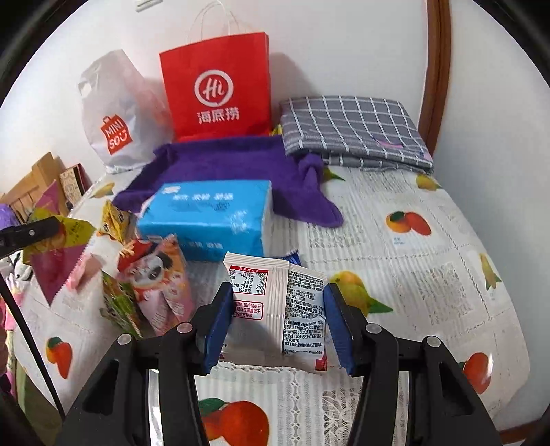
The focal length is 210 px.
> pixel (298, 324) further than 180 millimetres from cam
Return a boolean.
False
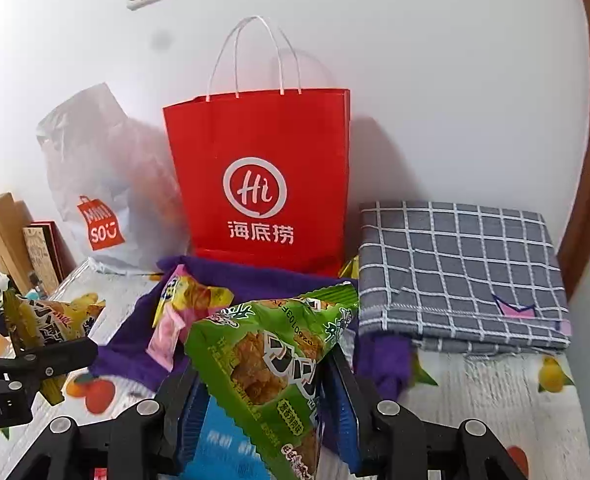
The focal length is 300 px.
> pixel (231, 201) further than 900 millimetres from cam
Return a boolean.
False
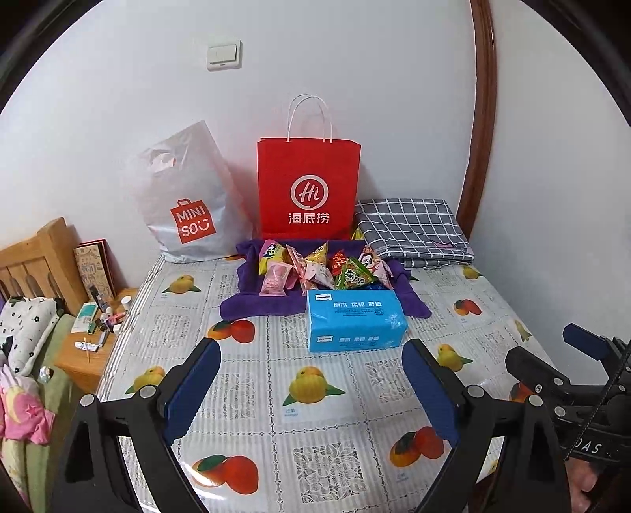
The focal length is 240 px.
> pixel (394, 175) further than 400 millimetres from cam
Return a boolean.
True
